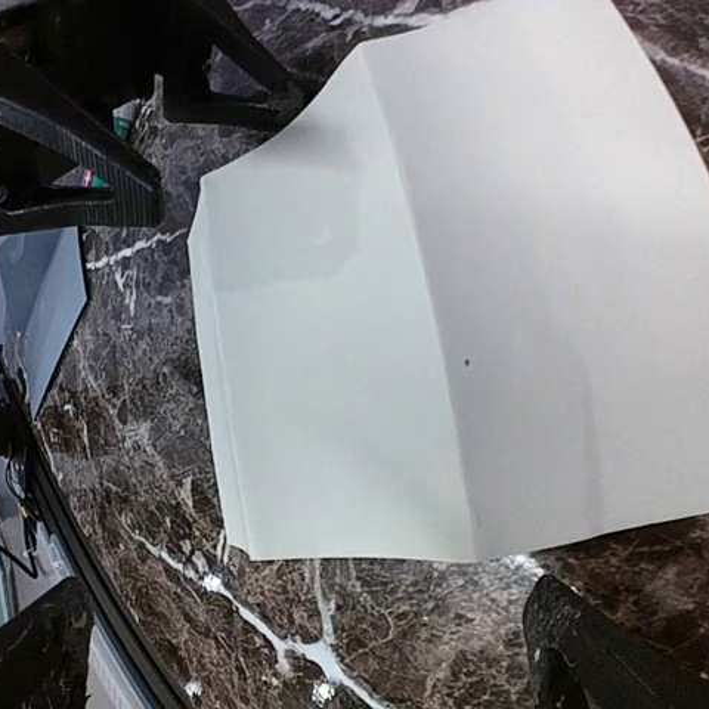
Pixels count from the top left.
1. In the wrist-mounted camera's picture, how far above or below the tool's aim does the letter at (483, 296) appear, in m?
Up by 0.048 m
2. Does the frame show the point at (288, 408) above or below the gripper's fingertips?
Above
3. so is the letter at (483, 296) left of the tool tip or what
Nope
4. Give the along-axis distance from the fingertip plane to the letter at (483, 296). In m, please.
0.055 m
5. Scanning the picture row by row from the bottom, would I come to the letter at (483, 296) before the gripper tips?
Nope
